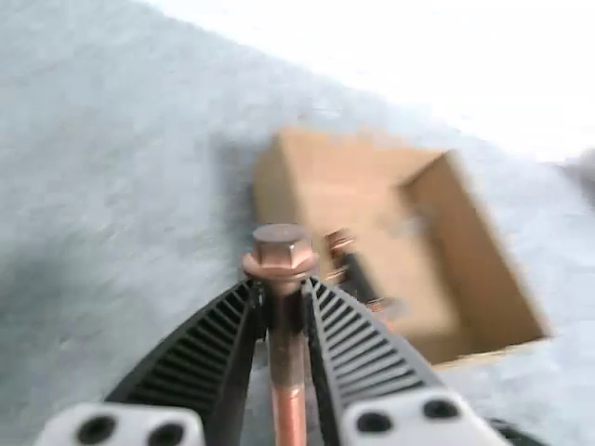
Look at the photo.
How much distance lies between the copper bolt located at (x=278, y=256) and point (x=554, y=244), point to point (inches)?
I get 16.4 in.

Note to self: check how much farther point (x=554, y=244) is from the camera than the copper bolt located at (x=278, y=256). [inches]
I'd say 12.6 in.

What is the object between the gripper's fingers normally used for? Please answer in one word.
Fastening

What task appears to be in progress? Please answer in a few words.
Moving bolts to or from a box.

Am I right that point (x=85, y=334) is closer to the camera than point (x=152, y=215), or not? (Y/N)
Y.

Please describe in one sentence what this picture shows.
A gripper with black ribbed fingers holds a copper-coloured bolt, with an open cardboard box containing a few items on a grey surface behind it.

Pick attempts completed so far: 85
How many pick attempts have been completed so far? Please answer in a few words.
85 pick attempts

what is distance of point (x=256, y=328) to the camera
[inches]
Close to 4.4 in.

